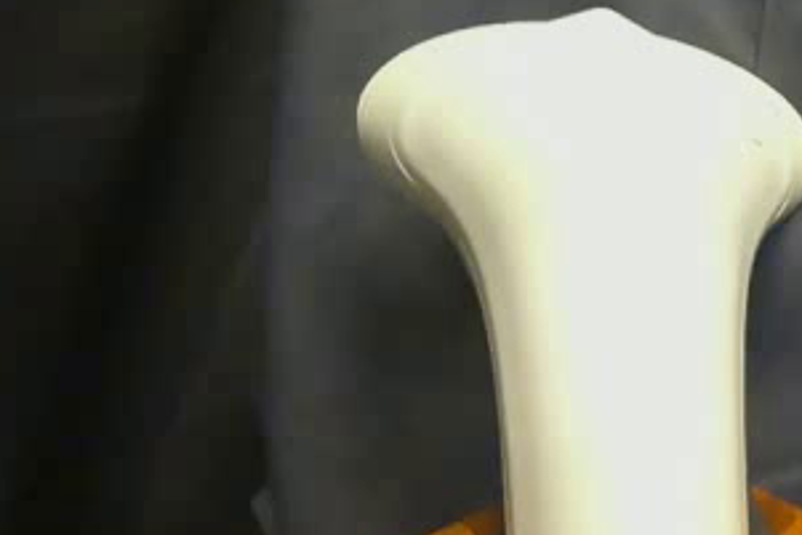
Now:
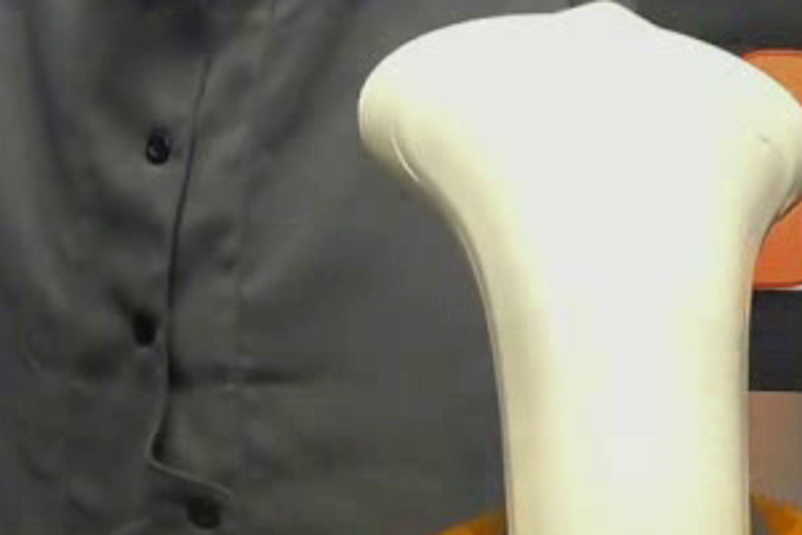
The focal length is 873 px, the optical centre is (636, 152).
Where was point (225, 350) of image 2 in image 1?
out of view
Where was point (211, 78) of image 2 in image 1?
out of view
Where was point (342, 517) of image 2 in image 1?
out of view
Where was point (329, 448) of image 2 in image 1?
out of view
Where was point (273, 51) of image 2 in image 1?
out of view
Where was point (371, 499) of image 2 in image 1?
out of view
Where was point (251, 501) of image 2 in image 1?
out of view
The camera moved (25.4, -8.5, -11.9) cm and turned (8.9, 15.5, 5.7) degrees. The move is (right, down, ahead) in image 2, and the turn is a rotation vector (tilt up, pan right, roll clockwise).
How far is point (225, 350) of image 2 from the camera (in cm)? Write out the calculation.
Match in image 1: out of view, so can't triangulate
Depth ≈ 36.8 cm
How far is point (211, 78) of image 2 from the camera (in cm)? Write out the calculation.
Match in image 1: out of view, so can't triangulate
Depth ≈ 39.2 cm
